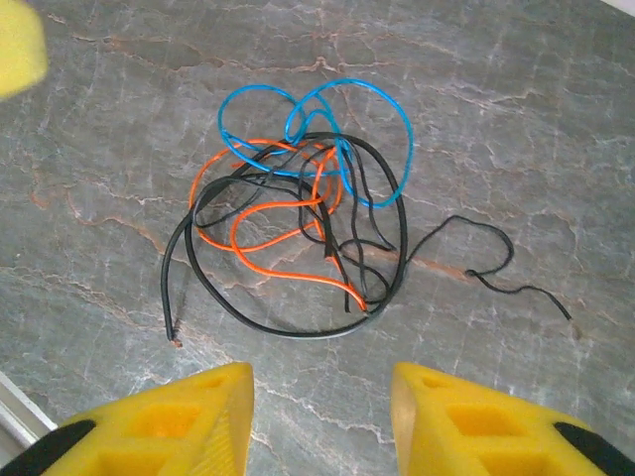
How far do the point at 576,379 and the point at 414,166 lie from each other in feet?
0.402

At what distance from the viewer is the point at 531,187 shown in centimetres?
18.4

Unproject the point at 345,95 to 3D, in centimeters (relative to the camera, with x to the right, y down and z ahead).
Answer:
(1.3, -7.2, 20.1)

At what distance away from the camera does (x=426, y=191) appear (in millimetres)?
191

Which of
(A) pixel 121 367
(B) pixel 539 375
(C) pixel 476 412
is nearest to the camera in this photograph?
(C) pixel 476 412

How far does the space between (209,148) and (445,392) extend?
6.95 inches

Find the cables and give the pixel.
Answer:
(298, 230)

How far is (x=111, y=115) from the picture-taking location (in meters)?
0.220

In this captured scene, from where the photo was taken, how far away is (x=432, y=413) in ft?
0.220

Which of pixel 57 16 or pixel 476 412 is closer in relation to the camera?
pixel 476 412

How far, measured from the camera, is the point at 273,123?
205mm

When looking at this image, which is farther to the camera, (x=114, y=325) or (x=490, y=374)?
(x=114, y=325)

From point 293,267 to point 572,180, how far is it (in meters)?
0.140

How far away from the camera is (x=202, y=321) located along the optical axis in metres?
0.200

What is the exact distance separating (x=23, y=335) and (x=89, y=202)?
0.270ft

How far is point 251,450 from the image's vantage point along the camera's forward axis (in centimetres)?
19.0

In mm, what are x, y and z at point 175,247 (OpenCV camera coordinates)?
(-78, 7, 206)

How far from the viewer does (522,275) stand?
0.593 feet
